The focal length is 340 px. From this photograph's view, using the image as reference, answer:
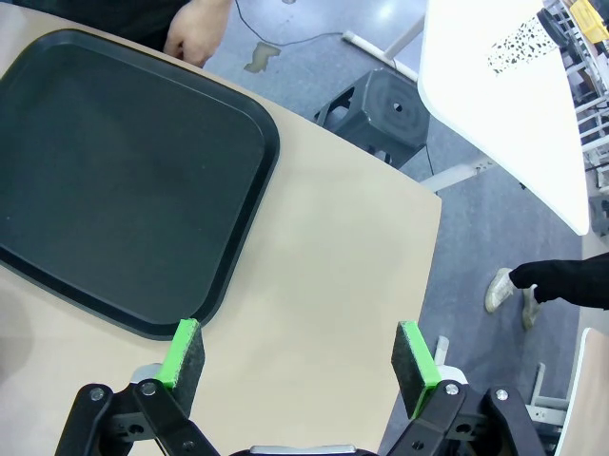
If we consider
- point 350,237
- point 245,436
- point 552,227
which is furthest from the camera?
point 552,227

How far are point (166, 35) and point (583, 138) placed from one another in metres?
3.665

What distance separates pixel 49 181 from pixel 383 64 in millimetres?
1711

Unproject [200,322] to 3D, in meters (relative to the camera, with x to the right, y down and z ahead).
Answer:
(-0.097, 0.079, 0.301)

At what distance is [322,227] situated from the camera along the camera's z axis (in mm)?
378

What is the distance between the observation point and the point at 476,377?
152.2 centimetres

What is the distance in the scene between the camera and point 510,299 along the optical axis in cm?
169.0

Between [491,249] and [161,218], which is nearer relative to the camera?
[161,218]

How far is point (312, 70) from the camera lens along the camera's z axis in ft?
4.730

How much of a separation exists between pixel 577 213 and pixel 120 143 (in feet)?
2.992

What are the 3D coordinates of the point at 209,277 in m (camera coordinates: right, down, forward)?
(-0.092, 0.039, 0.321)

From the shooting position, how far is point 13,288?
246mm

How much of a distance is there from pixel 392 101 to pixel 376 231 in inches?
32.71

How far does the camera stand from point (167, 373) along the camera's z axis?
10.3cm

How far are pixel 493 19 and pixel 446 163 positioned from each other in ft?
3.377

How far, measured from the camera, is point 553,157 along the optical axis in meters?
0.629

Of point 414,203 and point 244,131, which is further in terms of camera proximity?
point 414,203

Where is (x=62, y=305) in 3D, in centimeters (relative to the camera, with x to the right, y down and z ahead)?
(-23.1, 6.5, 26.4)

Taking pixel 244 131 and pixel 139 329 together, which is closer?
pixel 139 329

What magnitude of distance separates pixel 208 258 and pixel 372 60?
1.626m

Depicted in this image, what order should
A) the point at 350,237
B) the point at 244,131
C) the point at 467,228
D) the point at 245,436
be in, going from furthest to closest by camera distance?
1. the point at 467,228
2. the point at 350,237
3. the point at 244,131
4. the point at 245,436

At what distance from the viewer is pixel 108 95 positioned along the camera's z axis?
30.7cm

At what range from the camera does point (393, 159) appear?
1.154m
